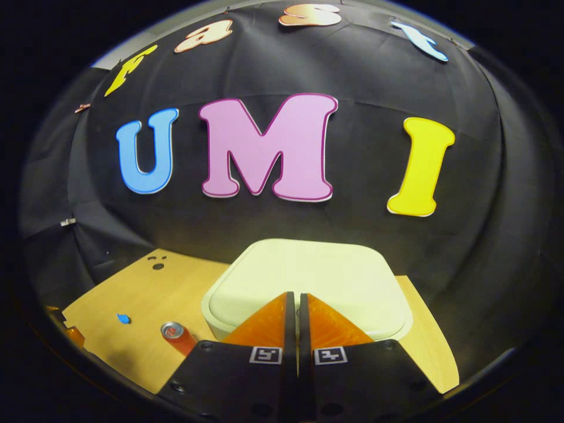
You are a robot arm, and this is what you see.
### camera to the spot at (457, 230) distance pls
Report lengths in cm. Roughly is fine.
about 40 cm

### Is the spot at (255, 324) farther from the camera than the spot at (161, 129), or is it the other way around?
the spot at (161, 129)

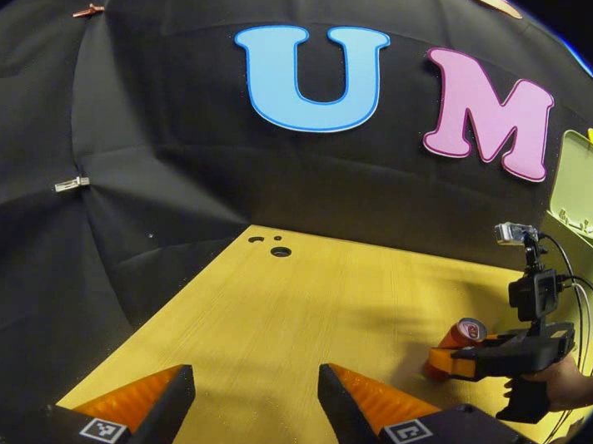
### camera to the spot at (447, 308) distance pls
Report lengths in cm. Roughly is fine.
about 49 cm

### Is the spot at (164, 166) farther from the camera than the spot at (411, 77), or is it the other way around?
the spot at (164, 166)

